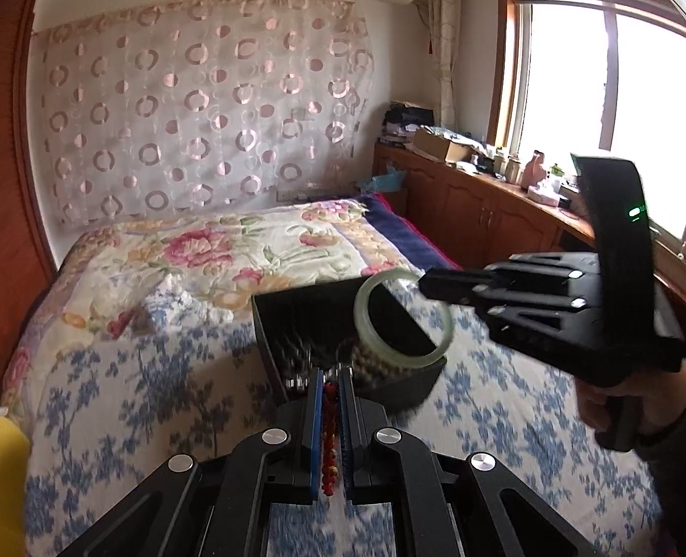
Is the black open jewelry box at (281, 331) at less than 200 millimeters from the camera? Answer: No
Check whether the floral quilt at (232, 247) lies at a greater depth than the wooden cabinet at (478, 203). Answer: No
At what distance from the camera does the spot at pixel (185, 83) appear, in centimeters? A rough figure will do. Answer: Roughly 139 centimeters
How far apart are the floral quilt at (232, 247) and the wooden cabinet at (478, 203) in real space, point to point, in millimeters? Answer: Roughly 1233 millimeters
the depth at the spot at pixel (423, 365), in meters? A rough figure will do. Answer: Roughly 0.22 meters
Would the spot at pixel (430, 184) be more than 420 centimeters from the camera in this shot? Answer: No
